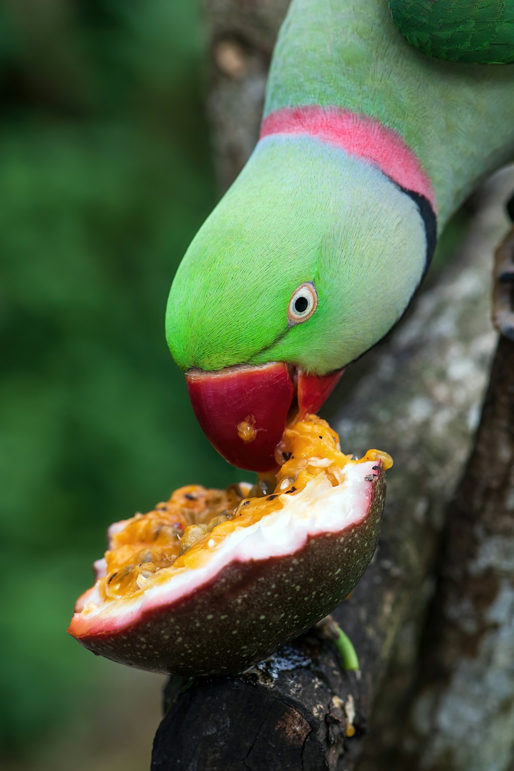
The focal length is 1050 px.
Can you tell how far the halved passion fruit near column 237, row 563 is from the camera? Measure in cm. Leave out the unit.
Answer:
20.6
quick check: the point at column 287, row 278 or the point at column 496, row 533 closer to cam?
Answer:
point at column 287, row 278
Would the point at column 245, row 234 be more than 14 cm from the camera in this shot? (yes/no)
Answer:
Yes.
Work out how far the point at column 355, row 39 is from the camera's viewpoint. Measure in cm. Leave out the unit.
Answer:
26.8
